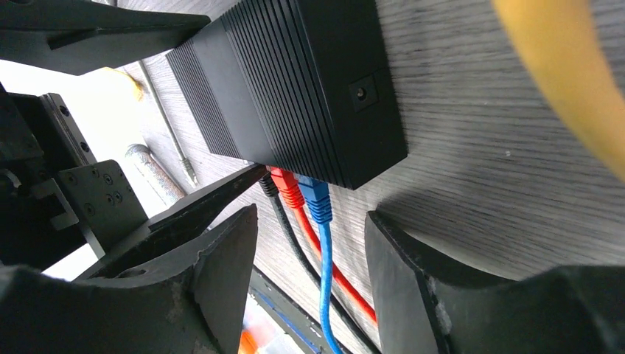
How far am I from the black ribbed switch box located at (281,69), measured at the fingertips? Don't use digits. three inches
